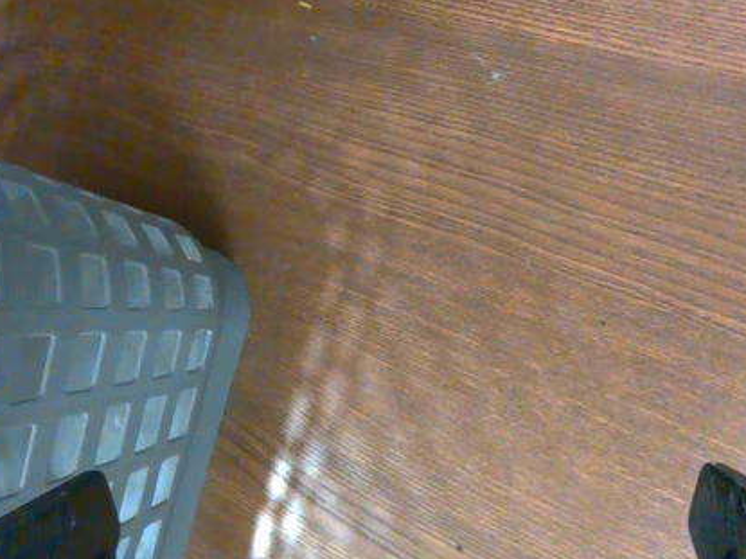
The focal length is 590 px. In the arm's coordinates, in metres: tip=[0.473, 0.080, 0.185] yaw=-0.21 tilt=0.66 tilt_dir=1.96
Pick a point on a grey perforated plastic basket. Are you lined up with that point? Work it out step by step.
Grey perforated plastic basket: pixel (40, 313)
Spot straight below the gripper: (569, 397)
Error right in the picture: about -0.159 m
Error up in the picture: about 0.034 m
Picture right, in the arm's axes = (cos(yaw), sin(yaw)) = (cos(-0.21), sin(-0.21)) = (0.978, -0.208)
Picture up, in the arm's axes = (-sin(yaw), cos(yaw)) = (0.208, 0.978)
Move = error right * picture right + error up * picture up = -0.159 * (0.978, -0.208) + 0.034 * (0.208, 0.978) = (-0.148, 0.066) m
Goal = tip + move = (0.473, 0.080) + (-0.148, 0.066) = (0.325, 0.146) m
Distance to move = sqrt((-0.148)^2 + 0.066^2) = 0.162 m
Lined up (within 0.02 m)? 0.162 >= 0.02, so no
